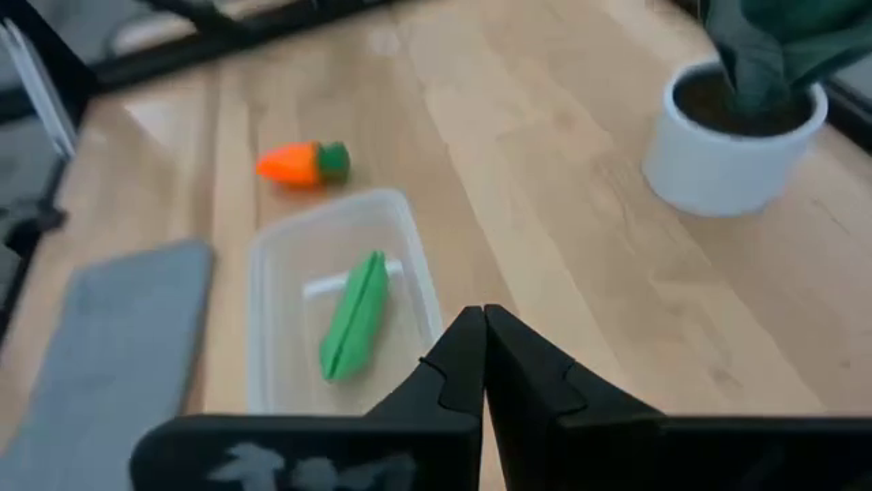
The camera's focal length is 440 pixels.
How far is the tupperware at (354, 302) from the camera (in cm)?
29.6
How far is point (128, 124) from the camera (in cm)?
51.6
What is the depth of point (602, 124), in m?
0.38
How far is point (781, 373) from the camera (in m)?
0.25
